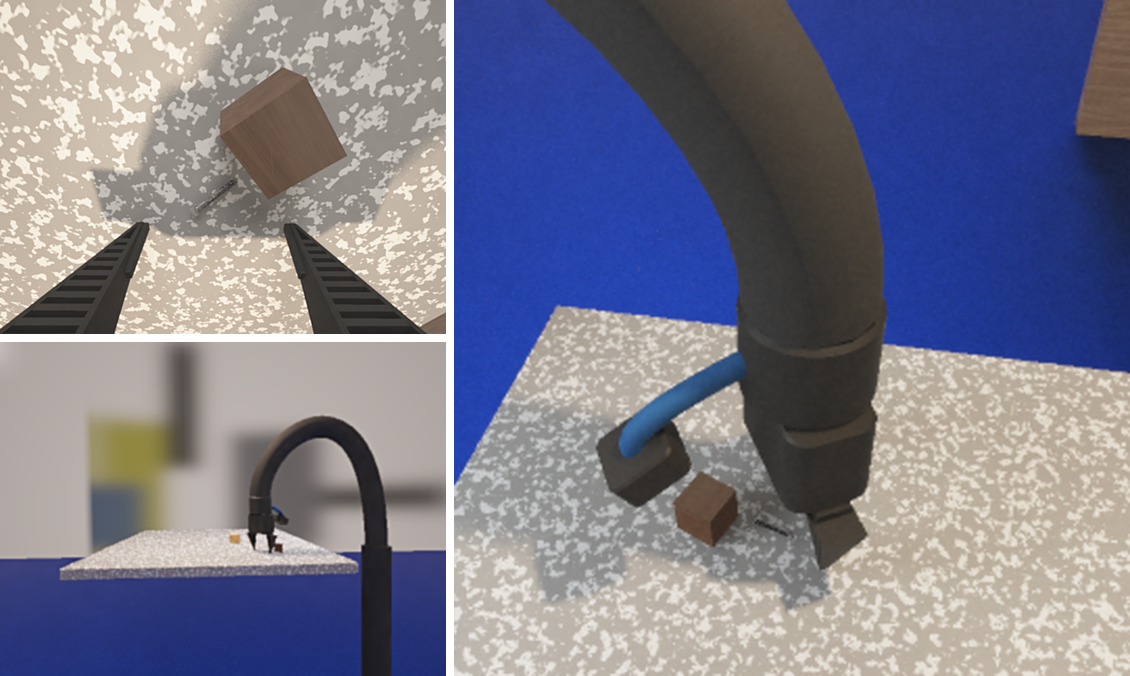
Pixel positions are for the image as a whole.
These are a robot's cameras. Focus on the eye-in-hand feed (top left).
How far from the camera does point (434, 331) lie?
1.530 meters

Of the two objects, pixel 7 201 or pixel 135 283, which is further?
pixel 135 283

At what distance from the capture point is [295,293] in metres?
0.147

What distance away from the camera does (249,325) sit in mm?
163

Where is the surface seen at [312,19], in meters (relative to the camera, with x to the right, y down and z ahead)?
(0.030, -0.049, 0.078)

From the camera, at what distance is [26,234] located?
122 millimetres

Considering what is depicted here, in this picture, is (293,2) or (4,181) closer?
(293,2)

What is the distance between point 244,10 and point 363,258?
137mm

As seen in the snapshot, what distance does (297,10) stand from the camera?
7.7 centimetres

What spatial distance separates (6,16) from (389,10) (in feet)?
0.413

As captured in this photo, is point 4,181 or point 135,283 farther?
point 135,283

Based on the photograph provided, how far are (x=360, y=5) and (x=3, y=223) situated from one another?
0.180 m

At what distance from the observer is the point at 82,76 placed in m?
0.086

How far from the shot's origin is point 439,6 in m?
0.077

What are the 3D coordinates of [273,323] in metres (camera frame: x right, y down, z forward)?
(0.034, 0.108, 0.162)

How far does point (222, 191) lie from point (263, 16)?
6.9 cm

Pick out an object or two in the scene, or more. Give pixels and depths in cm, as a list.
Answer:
- cube [280, 132]: 6.8 cm
- bolt [213, 197]: 10.7 cm

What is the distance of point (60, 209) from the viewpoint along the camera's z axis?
115 mm
